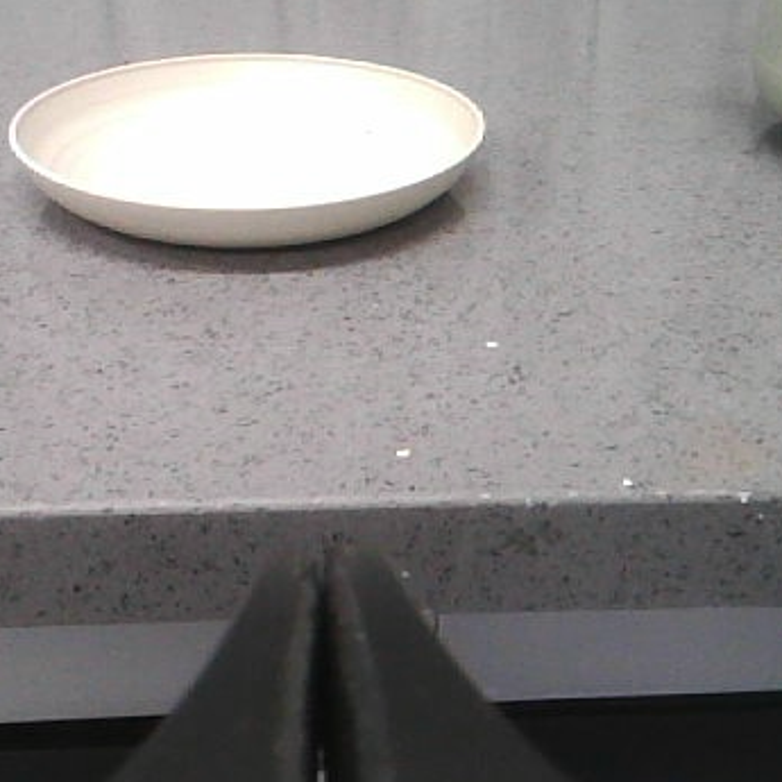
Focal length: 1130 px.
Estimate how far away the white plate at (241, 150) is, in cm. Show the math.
Physical size ≈ 18.6 cm
Opposite edges: (14, 150), (474, 150)
Apparent size = 474 - 14 = 460 px
Depth = focal length * physical size / apparent size = 1130 * 18.6 / 460 = 45.7 cm
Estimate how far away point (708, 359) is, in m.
0.35
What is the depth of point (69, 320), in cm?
37.5
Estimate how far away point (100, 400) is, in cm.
33.3
